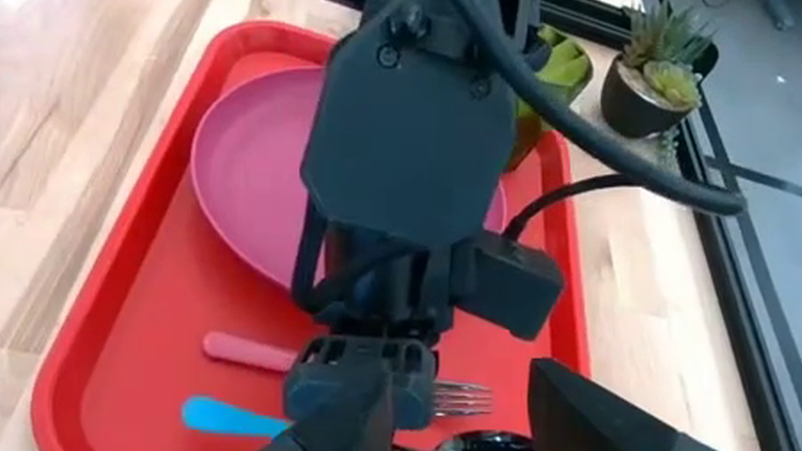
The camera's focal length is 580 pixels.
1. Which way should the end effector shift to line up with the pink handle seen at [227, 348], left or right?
Left.
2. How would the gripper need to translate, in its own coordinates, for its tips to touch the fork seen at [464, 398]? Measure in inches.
Right by 1.2 inches, then down by 6.4 inches, then forward by 9.8 inches.
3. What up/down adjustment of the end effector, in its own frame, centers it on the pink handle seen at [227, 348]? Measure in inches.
Down by 4.6 inches.
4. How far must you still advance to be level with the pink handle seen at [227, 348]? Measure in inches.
9.4 inches.
